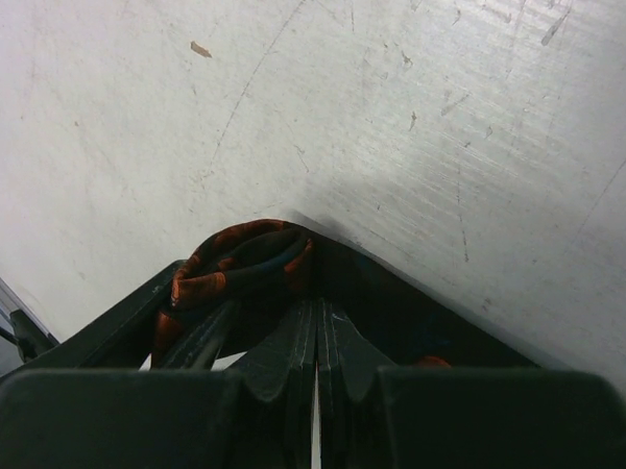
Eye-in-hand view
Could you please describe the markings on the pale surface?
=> The pale surface is marked with scattered scratches, scuffs and small dark or brownish spots.
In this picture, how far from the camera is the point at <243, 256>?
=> That's 13.7 centimeters.
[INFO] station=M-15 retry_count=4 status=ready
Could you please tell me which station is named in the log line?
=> Station M-15
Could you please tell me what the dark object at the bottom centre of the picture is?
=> It appears to be the black gripper of the robot or hand-held device, with its two fingers close together.
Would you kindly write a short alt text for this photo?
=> A black gripper reaches towards a dark, looped item with orange-red patches on a scuffed, pale surface.
